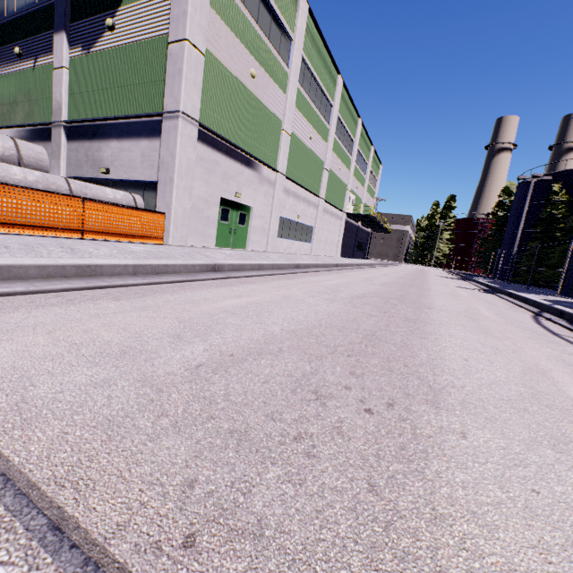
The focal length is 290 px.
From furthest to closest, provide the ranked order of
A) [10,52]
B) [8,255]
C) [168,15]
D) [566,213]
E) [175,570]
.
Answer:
[566,213] → [10,52] → [168,15] → [8,255] → [175,570]

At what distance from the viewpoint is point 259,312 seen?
368 centimetres

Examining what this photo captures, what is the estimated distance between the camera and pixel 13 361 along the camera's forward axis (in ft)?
5.66

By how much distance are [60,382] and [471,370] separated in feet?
10.6

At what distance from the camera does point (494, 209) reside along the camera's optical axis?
147ft

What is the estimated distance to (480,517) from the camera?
111 cm

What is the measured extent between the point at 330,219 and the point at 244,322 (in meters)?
27.6

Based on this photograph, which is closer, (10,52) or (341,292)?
(341,292)

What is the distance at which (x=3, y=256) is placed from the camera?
5.45 meters

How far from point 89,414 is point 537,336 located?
244 inches

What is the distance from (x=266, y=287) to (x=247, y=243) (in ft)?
38.8

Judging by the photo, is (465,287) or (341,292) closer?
(341,292)

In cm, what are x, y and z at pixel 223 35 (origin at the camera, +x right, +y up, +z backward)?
(-270, 1074, -1225)

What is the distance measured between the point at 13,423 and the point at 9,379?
44 centimetres

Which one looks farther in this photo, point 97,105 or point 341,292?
point 97,105

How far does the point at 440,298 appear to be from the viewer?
819 centimetres

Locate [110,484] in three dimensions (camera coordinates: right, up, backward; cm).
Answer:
(-63, -71, -102)

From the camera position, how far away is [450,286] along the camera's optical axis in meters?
13.5

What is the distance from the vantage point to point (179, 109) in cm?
1090

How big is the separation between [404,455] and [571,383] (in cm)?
256

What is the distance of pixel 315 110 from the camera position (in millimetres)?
21438

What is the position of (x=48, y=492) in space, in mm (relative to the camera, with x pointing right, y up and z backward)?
(-796, -691, -959)

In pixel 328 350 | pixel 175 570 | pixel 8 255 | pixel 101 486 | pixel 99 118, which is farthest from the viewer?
pixel 99 118
